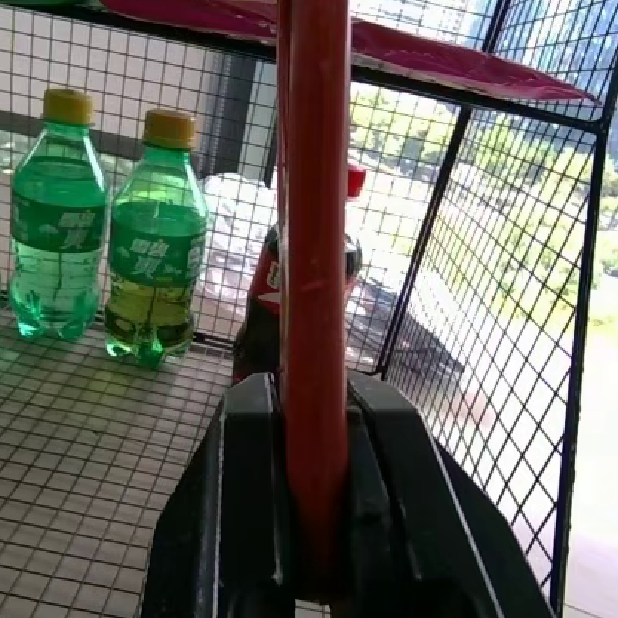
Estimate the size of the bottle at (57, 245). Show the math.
True size ≈ 14.8 cm
Edge pixels: (55, 332), (63, 89)
Size in pixels = √((63 - 55)² + (332 - 89)²) = 243 px
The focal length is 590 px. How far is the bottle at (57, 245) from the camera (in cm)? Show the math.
Depth = focal length · true size / size in pixels = 590 · 14.8 / 243 = 35.9 cm
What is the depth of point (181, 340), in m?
0.377
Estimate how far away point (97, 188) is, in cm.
35.4
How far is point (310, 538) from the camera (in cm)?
6.5
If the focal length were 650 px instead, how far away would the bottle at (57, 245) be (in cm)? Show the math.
Depth = focal length · true size / size in pixels = 650 · 14.8 / 243 = 39.6 cm
